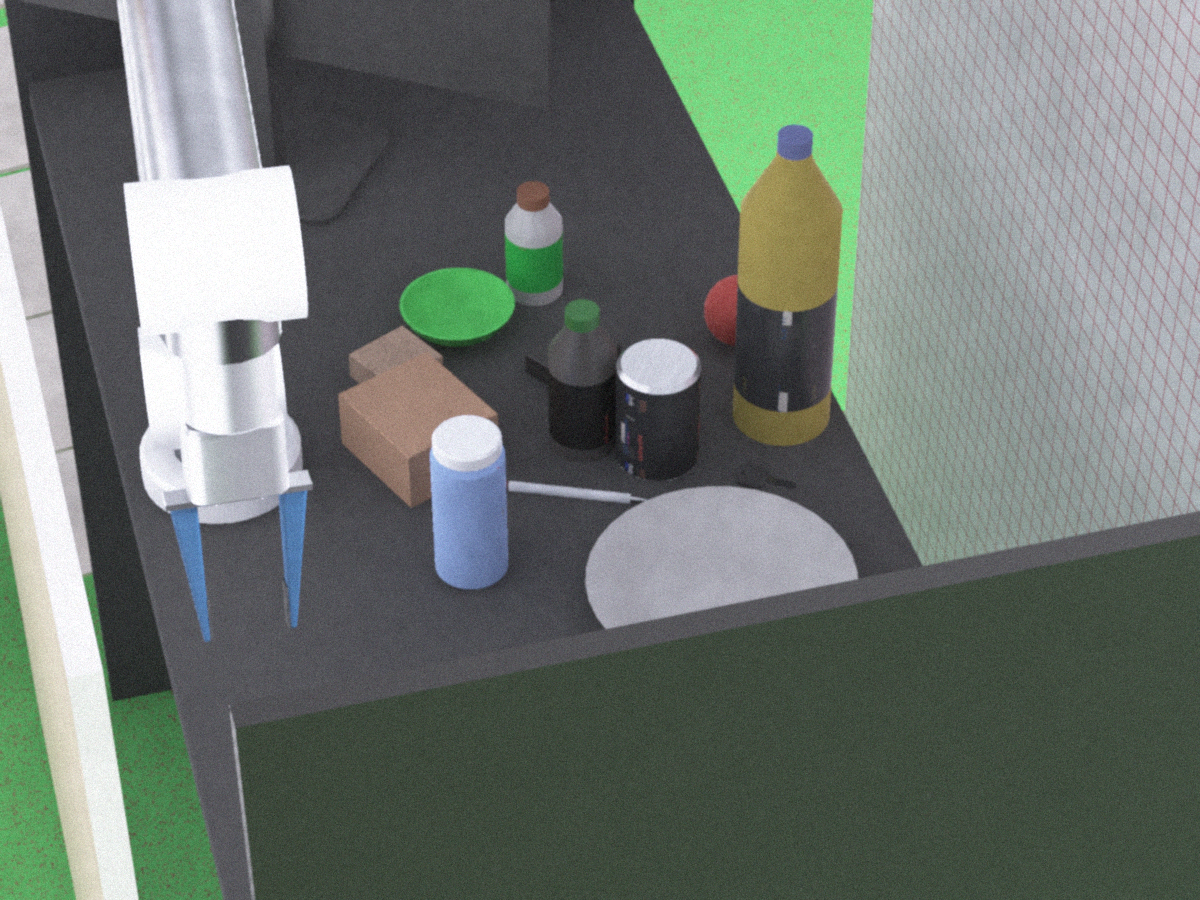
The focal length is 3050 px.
What's the camera's distance to the box at pixel x=405, y=421?
Answer:
Estimated at 2.68 m.
how far between the pen at pixel x=573, y=492 and the box at pixel x=405, y=421
Answer:
My estimate is 0.16 m.
Guess how far the pen at pixel x=573, y=492 is from the lens.
Answer:
I'd say 2.68 m.
The bowl at pixel x=457, y=306 closer than 4.9 m to the lens? Answer yes or no.
Answer:
yes
What's the distance from my viewpoint to point x=204, y=271?
Answer:
The depth is 2.11 m.
Between point x=199, y=703 and point x=177, y=194, which is further from where the shot was taken?
Answer:
Point x=199, y=703 lies farther out.
Pick the farther one: the plate at pixel x=709, y=554 or point x=247, y=163.
Answer:
The plate at pixel x=709, y=554 is more distant.
